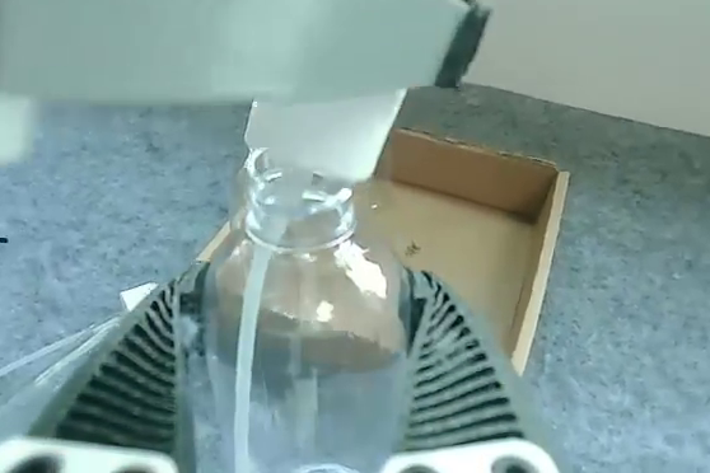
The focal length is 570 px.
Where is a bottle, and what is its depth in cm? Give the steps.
Location: (328, 368)
Edges: (204, 312), (407, 312)
Size in pixels = 407 - 204 = 203 px
Physical size: about 3.9 cm
Depth = focal length * physical size / size in pixels = 570 * 3.9 / 203 = 11.0 cm
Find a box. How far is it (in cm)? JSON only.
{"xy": [467, 212], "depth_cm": 35.8}
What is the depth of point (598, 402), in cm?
26.0
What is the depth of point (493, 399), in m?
0.085
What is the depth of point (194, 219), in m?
0.353
